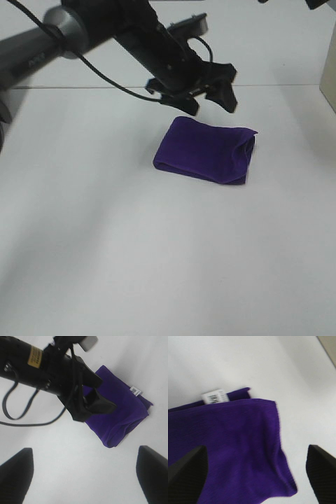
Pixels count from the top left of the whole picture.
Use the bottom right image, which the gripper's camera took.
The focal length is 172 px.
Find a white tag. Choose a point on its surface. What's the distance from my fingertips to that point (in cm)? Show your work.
Where the fingertips would meet: at (256, 457), depth ≈ 12.1 cm
White tag: at (214, 397), depth ≈ 20.6 cm
Ahead = object depth − fingertip depth = 20.6 − 12.1 = 8.5 cm
Right of the fingertips ≈ -5.0 cm
Down from the fingertips ≈ -5.0 cm
Total distance = √(ahead² + right² + down²) = √(8.5² + (-5.0)² + (-5.0)²) = 11.1 cm
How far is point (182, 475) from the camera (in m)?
0.083
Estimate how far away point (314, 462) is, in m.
0.107
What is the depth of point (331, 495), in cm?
8.7
